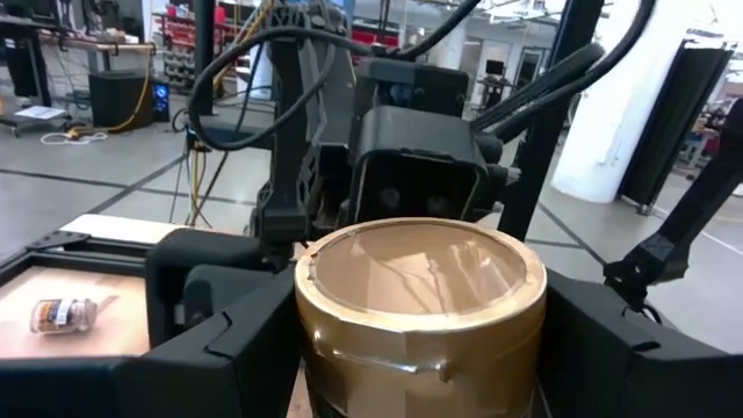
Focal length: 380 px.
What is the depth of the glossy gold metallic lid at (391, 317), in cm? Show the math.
Real size: about 5.2 cm
Endpoints: (300, 317), (545, 317)
Apparent size = 545 - 300 = 245 px
Depth = focal length * real size / apparent size = 380 * 5.2 / 245 = 8.1 cm
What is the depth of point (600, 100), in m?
3.629
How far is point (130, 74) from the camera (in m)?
4.155
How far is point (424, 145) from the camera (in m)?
0.138
